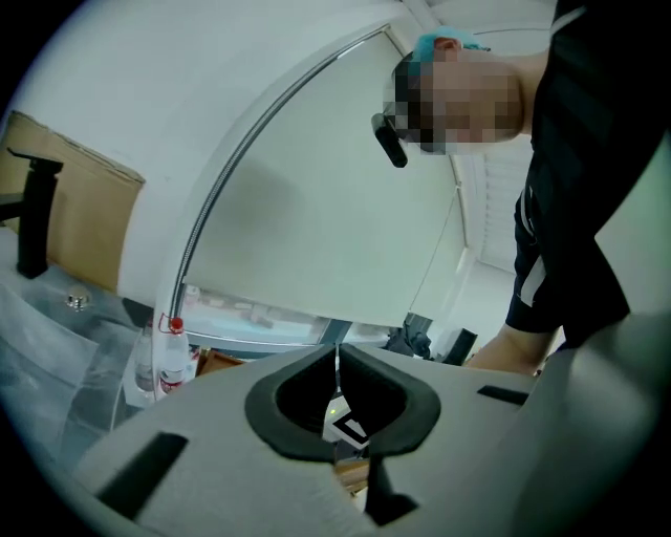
### I'm trying to figure out if the surface at x=252, y=195 or the surface at x=435, y=306 is closer to the camera. Which?
The surface at x=252, y=195.

### Please estimate how far the surface at x=294, y=315 lies from the surface at x=435, y=306.
2.242 m.

### Does the surface at x=209, y=353 or the surface at x=244, y=258 sit farther from the camera?
The surface at x=244, y=258.

